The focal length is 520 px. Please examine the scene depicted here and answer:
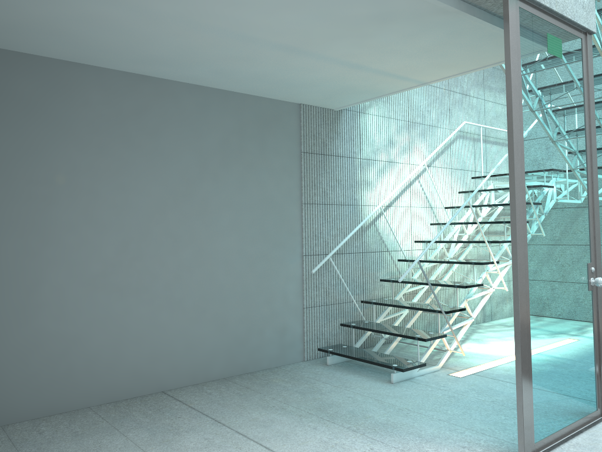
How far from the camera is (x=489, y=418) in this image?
2734mm

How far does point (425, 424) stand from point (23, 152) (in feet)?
8.48

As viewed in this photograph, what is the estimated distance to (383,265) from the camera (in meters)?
4.61

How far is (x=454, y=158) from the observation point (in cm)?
536

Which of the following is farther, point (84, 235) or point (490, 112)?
point (490, 112)

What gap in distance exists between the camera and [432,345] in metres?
3.65

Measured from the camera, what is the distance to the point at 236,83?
139 inches

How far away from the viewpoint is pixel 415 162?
16.3 feet

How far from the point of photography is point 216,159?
361 centimetres

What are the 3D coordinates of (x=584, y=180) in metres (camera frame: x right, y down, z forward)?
(1.48, -0.14, 2.72)

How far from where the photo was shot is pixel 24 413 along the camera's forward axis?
2.80m

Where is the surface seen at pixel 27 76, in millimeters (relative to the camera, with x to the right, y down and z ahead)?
(-1513, -729, 2887)

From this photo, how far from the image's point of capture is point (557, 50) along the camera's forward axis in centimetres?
260

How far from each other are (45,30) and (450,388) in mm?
3050

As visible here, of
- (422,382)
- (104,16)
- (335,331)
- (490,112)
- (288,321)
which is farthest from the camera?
(490,112)

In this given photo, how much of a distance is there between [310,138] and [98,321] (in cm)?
206

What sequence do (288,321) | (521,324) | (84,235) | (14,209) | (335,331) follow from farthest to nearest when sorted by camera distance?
(335,331)
(288,321)
(84,235)
(14,209)
(521,324)

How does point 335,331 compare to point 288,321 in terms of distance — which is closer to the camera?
point 288,321

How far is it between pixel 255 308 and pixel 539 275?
202 centimetres

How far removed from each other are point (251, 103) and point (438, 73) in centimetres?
134

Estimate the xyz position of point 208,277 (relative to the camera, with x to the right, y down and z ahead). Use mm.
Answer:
(-627, 471, 3531)

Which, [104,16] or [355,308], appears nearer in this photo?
[104,16]

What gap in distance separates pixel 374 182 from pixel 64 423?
9.72 ft
